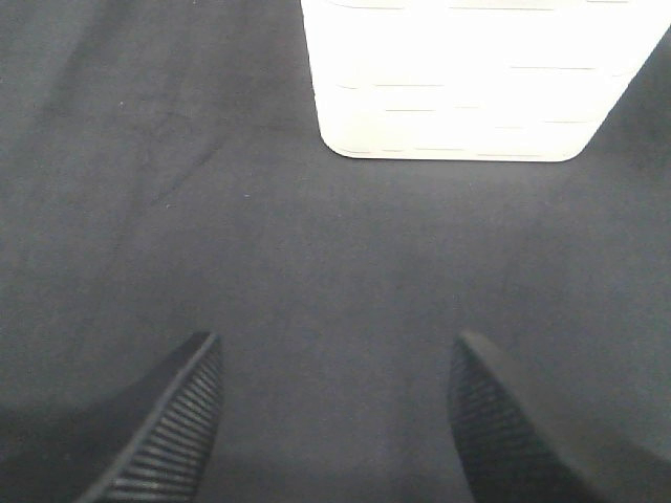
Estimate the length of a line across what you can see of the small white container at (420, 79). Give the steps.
Actual size ≈ 20.6 cm
Edge pixels: (312, 80), (630, 80)
Size in pixels = 630 − 312 = 318 px
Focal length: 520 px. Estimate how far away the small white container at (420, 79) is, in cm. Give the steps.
Distance from the camera = focal length × actual size / size in pixels = 520 × 20.6 / 318 = 33.7 cm
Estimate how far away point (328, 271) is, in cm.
36.6
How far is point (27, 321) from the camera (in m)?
0.348
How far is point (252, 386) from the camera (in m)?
0.323
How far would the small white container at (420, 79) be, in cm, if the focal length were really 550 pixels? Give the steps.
Distance from the camera = focal length × actual size / size in pixels = 550 × 20.6 / 318 = 35.6 cm
